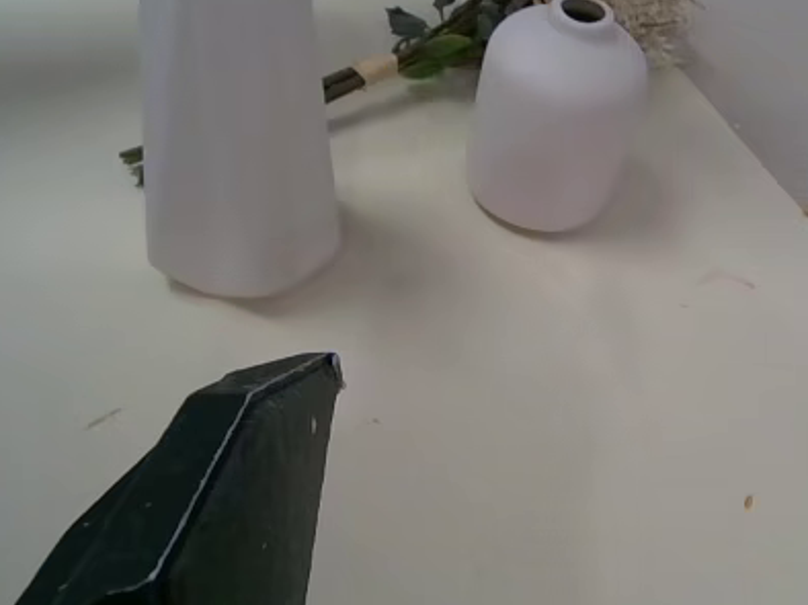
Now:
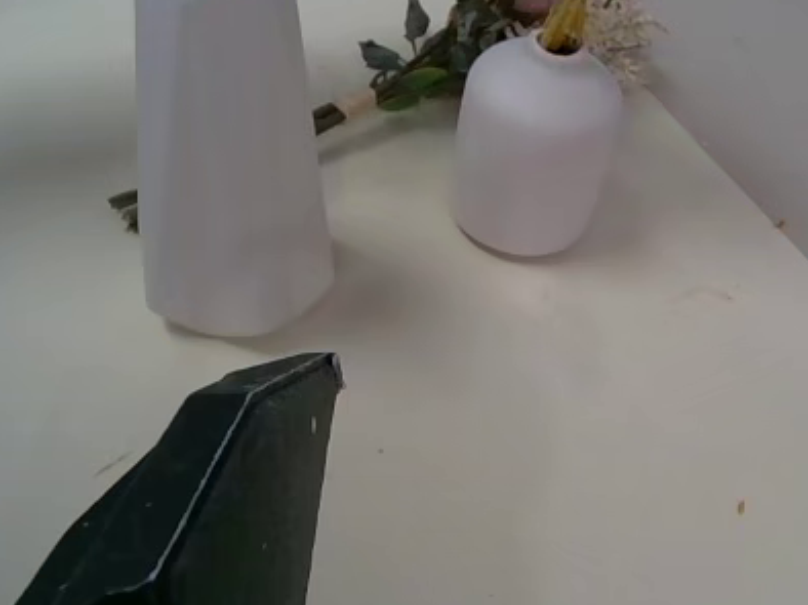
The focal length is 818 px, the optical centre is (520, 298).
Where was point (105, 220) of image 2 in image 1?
[112, 172]
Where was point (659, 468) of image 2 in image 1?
[666, 456]
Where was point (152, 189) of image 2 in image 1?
[158, 146]
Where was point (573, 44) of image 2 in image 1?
[597, 11]
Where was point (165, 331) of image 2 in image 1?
[167, 288]
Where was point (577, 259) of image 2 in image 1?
[595, 238]
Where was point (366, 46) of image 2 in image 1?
[393, 13]
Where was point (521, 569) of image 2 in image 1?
[516, 551]
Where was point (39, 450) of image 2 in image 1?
[33, 403]
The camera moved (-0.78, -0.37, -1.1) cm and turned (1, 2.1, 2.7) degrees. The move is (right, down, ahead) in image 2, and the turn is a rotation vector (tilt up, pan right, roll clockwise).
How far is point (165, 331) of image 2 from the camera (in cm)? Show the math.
In image 1: (167, 288)
Lens distortion: small
With the camera's turn undone = (167, 288) rotated by (-1, -2.1, -2.7) degrees = (131, 320)
Shift in x = 131 - 165 = -34 px
Pixels from centre = 131 - 520 = -389 px
Depth = (focal length · move right - pixels from centre · move ahead) / shift = (818 · (-0.78) - (-389) · (-1.1)) / (-34) = (-638.04 - 427.9) / (-34) = -1065.94 / (-34) = 31.4 cm
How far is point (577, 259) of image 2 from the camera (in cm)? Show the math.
In image 1: (595, 238)
Lens distortion: small
With the camera's turn undone = (595, 238) rotated by (-1, -2.1, -2.7) degrees = (562, 250)
Shift in x = 562 - 577 = -15 px
Pixels from centre = 562 - 520 = 42 px
Depth = (focal length · move right - pixels from centre · move ahead) / shift = (818 · (-0.78) - 42 · (-1.1)) / (-15) = (-638.04 - (-46.2)) / (-15) = -591.84 / (-15) = 39.5 cm
